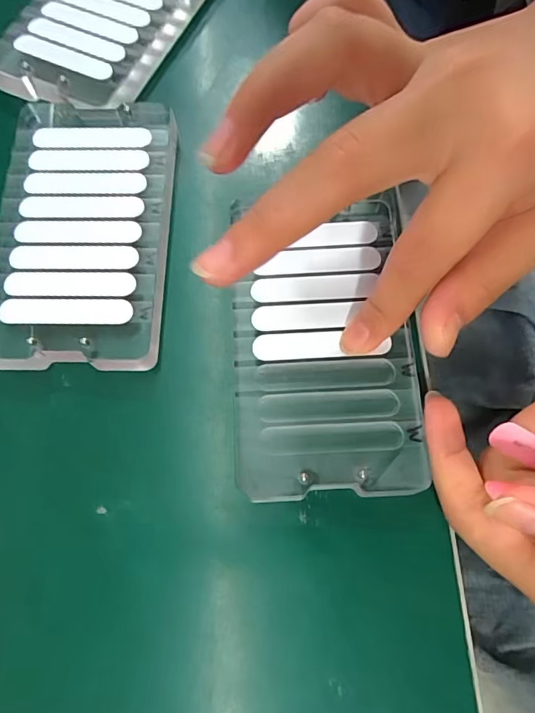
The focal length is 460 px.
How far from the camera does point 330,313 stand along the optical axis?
18.0cm

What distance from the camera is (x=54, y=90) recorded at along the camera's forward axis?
23.0cm

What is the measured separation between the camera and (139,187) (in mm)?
205

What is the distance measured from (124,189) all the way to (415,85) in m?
0.12

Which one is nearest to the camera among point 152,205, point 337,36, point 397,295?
point 337,36

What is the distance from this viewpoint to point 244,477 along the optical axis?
15.7cm

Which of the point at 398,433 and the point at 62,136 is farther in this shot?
the point at 62,136

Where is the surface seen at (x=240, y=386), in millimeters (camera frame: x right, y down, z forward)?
(-10, 12, 171)

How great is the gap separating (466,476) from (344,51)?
0.13 meters

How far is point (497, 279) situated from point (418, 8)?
1.583 feet

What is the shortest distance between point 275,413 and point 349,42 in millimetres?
110

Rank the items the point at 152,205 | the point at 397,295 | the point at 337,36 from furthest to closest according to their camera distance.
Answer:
1. the point at 152,205
2. the point at 397,295
3. the point at 337,36

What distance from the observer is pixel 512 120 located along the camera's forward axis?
12.6 cm

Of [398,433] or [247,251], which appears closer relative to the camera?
[247,251]

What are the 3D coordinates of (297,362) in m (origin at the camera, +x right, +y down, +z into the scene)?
(0.011, 0.003, 0.172)

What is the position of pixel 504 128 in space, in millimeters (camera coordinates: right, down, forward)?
(63, -59, 126)

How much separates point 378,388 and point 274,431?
0.137 ft

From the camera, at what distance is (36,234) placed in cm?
19.8

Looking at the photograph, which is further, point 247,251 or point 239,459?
point 239,459

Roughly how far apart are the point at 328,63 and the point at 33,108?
0.16m

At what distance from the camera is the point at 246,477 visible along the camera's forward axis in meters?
0.16

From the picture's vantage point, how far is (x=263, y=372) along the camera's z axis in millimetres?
172

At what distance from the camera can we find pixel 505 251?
14.9cm
